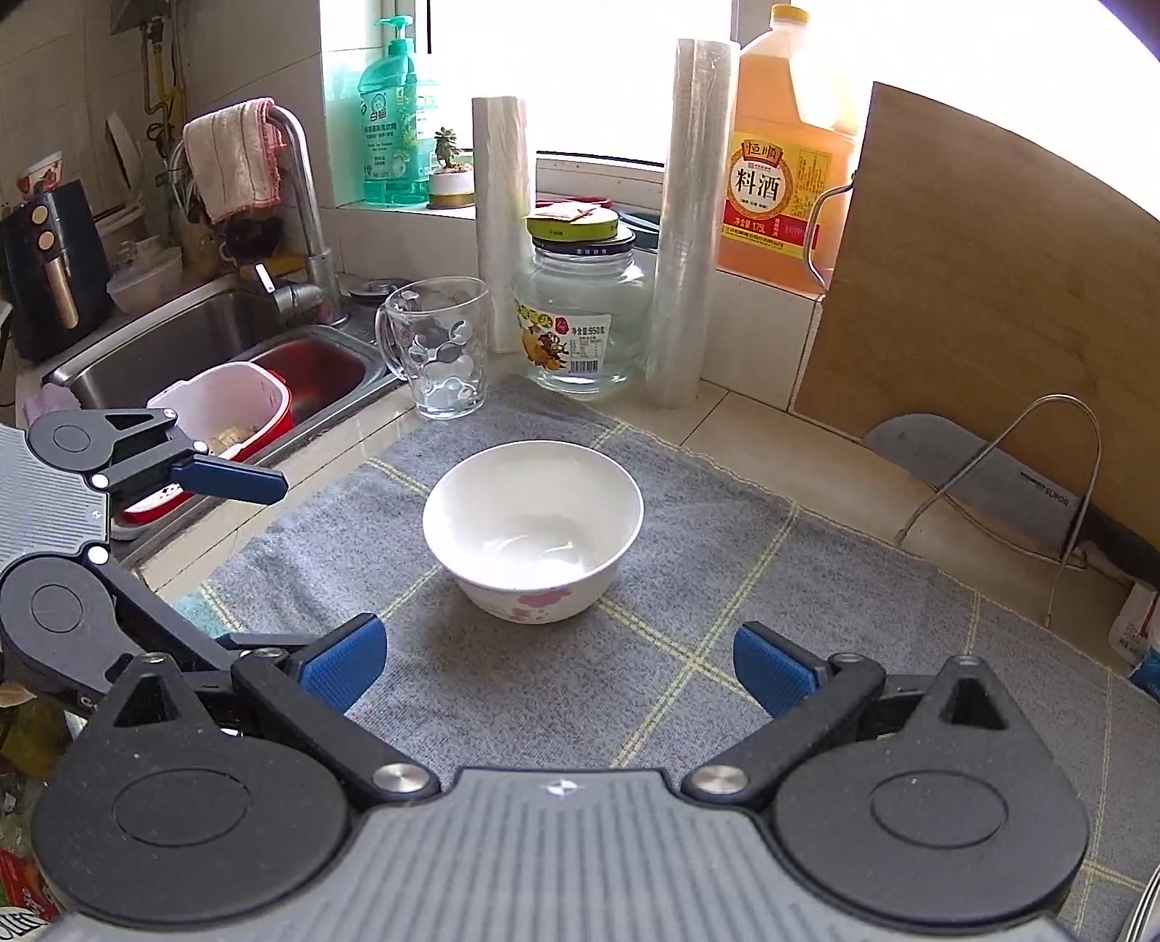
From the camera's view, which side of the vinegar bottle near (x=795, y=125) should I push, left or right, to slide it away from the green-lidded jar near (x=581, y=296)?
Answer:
left
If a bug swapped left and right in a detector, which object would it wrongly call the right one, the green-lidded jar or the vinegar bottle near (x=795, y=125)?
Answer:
the green-lidded jar
